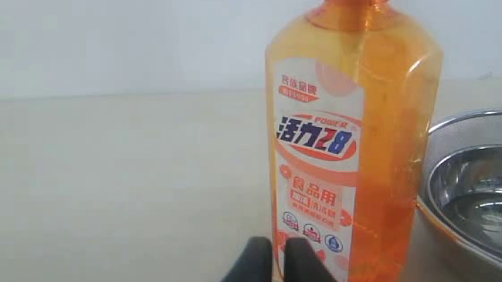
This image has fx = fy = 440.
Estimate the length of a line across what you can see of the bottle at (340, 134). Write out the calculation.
True size ≈ 10.0 cm
Edge pixels: (267, 120), (424, 150)
Size in the image = √((424 − 267)² + (150 − 120)²) = 160 px
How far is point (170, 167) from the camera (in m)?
0.497
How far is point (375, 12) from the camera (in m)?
0.229
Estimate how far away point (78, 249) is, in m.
0.388
